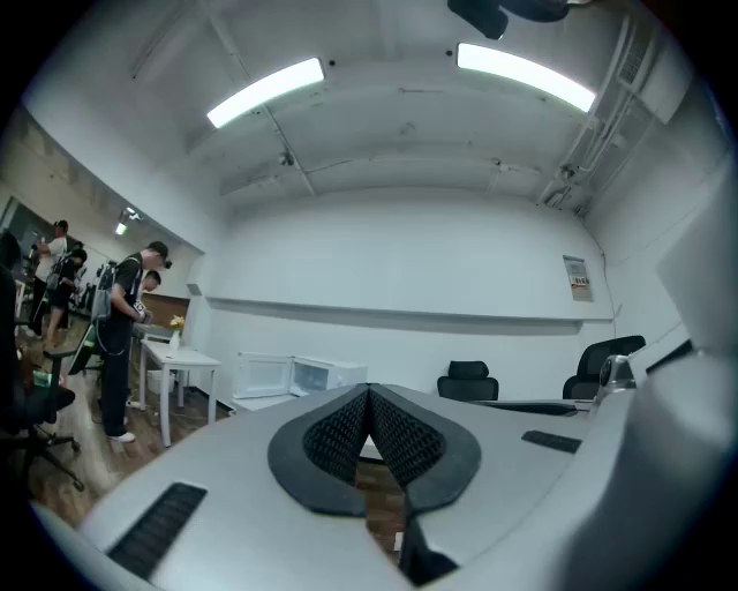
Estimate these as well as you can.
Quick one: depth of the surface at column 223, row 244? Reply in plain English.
The camera is 7.8ft from the surface at column 223, row 244.

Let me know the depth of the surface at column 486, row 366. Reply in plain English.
It's roughly 4.2ft from the lens.

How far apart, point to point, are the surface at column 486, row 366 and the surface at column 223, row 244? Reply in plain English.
12.9ft or so.

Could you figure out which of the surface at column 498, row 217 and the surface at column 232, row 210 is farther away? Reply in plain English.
The surface at column 232, row 210 sits farther back.

